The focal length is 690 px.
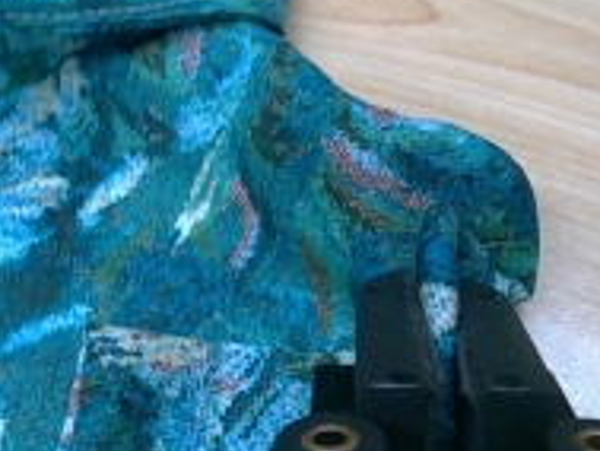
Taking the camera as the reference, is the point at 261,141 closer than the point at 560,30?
Yes

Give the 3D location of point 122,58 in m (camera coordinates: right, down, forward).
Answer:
(-0.033, -0.031, 0.138)

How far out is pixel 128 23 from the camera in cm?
13.6

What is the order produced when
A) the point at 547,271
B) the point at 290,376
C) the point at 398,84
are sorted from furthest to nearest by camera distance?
the point at 398,84 → the point at 547,271 → the point at 290,376

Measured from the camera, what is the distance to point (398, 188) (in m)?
0.095

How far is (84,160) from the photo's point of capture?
0.458 feet

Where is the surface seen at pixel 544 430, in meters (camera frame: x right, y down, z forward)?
(0.026, 0.021, 0.069)

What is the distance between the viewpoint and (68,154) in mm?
141

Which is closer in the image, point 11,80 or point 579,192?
point 579,192

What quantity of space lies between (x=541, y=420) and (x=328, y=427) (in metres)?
0.022

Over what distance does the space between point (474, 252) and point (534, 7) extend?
3.29 inches

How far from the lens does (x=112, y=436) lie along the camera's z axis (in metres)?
0.092

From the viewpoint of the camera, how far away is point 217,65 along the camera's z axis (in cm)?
13.1

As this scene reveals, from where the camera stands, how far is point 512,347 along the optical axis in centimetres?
7.8

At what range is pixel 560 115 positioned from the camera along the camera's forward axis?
5.40 inches

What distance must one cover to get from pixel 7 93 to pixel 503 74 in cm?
10.2

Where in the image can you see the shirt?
(439, 201)

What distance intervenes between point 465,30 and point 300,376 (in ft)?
0.312
